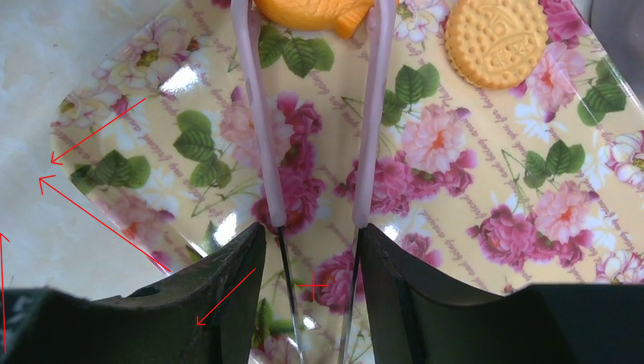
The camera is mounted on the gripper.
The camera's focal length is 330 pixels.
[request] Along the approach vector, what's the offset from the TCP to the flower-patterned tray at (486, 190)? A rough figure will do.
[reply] The flower-patterned tray at (486, 190) is 2 cm ahead.
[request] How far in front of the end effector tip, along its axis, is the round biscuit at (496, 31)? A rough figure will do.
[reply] About 6 cm along the axis.
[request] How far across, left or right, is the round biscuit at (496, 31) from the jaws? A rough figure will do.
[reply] That's 8 cm right.
